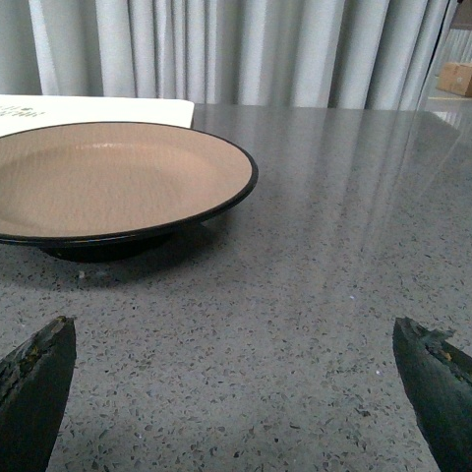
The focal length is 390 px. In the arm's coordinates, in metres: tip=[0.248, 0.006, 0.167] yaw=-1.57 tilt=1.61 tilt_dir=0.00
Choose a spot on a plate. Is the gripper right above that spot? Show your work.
Plate: at (87, 177)
Going straight down, the gripper lands: below the image
Gap right in the image ≈ -0.097 m
Gap up in the image ≈ 0.231 m
Image right, in the arm's axes = (cos(yaw), sin(yaw)) = (cos(-1.57), sin(-1.57)) = (0.001, -1.000)
Image up, in the arm's axes = (-sin(yaw), cos(yaw)) = (1.000, 0.001)
Move = gap right × image right + gap up × image up = -0.097 × (0.001, -1.000) + 0.231 × (1.000, 0.001) = (0.231, 0.097) m
Target = tip + move = (0.248, 0.006) + (0.231, 0.097) = (0.479, 0.103) m
Length of the move = √(0.231² + 0.097²) = 0.251 m
Lined up (within 0.02 m)? 0.251 ≥ 0.02, so no
